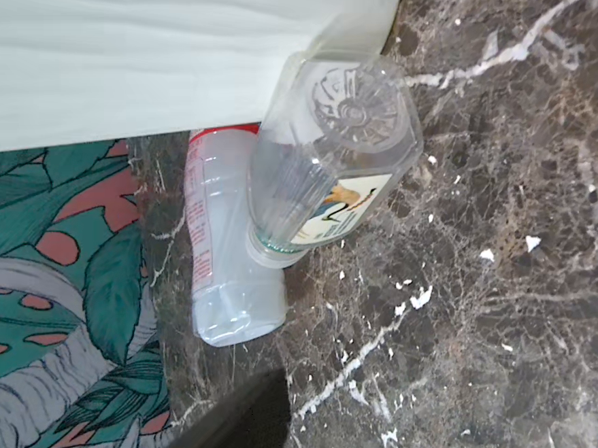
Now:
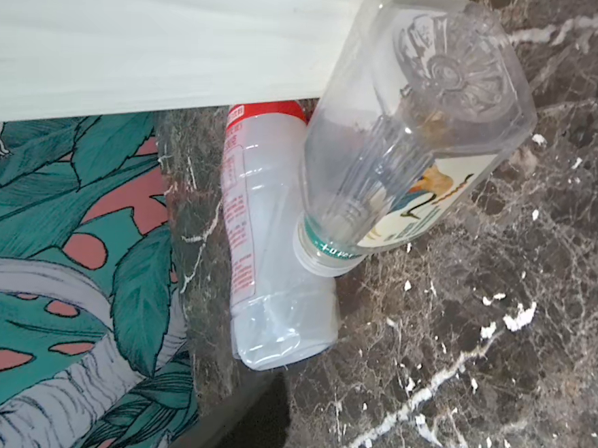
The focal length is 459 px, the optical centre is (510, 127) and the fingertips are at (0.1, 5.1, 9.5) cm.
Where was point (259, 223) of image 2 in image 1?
[217, 224]
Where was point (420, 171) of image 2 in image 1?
[329, 188]
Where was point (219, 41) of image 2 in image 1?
[177, 93]
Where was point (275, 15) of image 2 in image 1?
[219, 72]
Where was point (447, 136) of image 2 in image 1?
[348, 163]
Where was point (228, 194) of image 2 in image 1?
[190, 199]
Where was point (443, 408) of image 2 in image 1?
[369, 374]
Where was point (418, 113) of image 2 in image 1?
[327, 146]
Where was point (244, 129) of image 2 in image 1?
[204, 143]
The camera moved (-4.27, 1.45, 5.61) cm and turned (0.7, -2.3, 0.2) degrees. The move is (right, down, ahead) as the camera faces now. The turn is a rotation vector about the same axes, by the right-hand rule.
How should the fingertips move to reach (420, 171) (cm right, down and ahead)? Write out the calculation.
In image 1: (329, 188)
Lens distortion: small
With the camera's turn undone = (329, 188) rotated by (-0.7, 2.3, -0.2) degrees = (350, 193)
Shift in x = 350 - 420 = -70 px
Pixels from centre = 350 - 510 = -160 px
Depth = (focal length * move right - pixels from centre * move ahead) / shift = (459 * (-4.27) - (-160) * 5.61) / (-70) = (-1959.93 - (-897.6)) / (-70) = -1062.33 / (-70) = 15.2 cm
Right of the camera = (x - centre x) * depth / focal length = (420 - 510) * 15.2 / 459 = -3.0 cm
Down from the camera = (y - centre y) * depth / focal length = (171 - 127) * 15.2 / 459 = 1.5 cm
From the fingertips = (right, down, depth) - fingertips = (-3.0, 1.5, 15.2) - (0.1, 5.1, 9.5) = (-3.1, -3.6, 5.7) cm
If I closed now, would that point be between the fingertips? no
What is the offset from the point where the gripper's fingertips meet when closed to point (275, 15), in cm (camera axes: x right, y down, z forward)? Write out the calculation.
In image 1: (219, 72)
Lens distortion: small
With the camera's turn undone = (219, 72) rotated by (-0.7, 2.3, -0.2) degrees = (244, 80)
Shift in y = 80 - 15 = 65 px
Pixels from centre = 80 - 127 = -47 px
Depth = (focal length * move down - pixels from centre * move ahead) / shift = (459 * 1.45 - (-47) * 5.61) / 65 = (665.55 - (-263.67)) / 65 = 929.22 / 65 = 14.3 cm
Right of the camera: about -7.4 cm
Down from the camera: about -3.3 cm
From the fingertips = (right, down, depth) - fingertips = (-7.4, -3.3, 14.3) - (0.1, 5.1, 9.5) = (-7.5, -8.4, 4.8) cm
If I closed now, would that point be between the fingertips? no
